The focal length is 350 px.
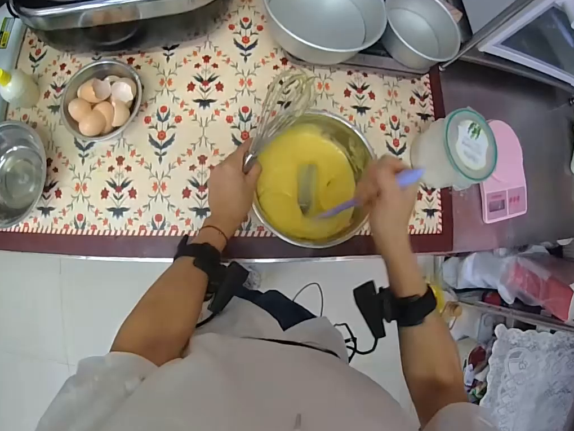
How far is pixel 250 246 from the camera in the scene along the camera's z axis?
1.939 ft

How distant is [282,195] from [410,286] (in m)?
0.262

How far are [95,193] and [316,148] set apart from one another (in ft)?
1.285

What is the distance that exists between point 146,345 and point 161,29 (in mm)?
531

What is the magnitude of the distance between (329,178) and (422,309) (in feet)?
0.986

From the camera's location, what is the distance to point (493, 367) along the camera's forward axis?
1055 millimetres

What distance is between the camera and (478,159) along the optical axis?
522mm

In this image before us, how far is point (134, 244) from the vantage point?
0.538m

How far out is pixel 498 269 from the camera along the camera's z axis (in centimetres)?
113.3

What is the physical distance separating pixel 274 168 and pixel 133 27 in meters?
0.367

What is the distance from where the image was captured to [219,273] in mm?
428

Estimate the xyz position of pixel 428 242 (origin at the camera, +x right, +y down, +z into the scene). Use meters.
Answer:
(0.280, 0.055, 0.642)

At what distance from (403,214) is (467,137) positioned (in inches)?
11.20

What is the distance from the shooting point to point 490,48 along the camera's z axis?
582 millimetres

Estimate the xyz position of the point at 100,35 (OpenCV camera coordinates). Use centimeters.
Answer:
(-33.6, -33.0, 50.4)

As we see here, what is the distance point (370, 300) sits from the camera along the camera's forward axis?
401mm

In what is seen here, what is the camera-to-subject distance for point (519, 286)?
1.024 m

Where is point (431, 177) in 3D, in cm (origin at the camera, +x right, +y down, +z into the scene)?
(28.8, -7.1, 64.2)
